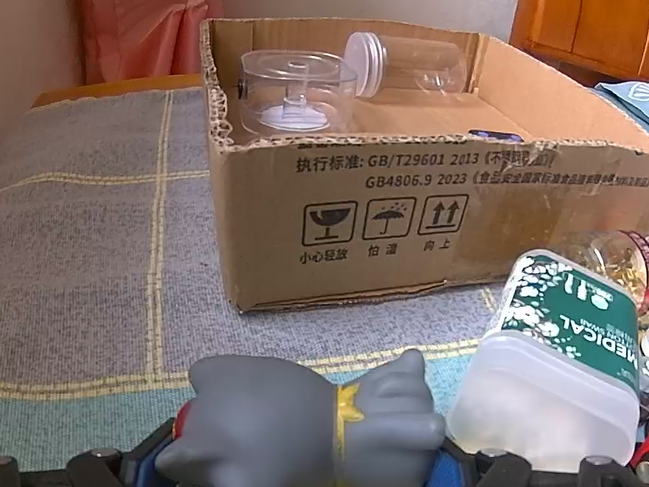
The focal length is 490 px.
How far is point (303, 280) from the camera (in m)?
0.195
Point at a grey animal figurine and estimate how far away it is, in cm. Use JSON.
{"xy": [268, 433], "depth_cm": 11.4}
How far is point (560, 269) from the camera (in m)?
0.176
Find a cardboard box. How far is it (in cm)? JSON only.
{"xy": [409, 206], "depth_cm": 18.0}
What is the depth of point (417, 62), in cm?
36.9
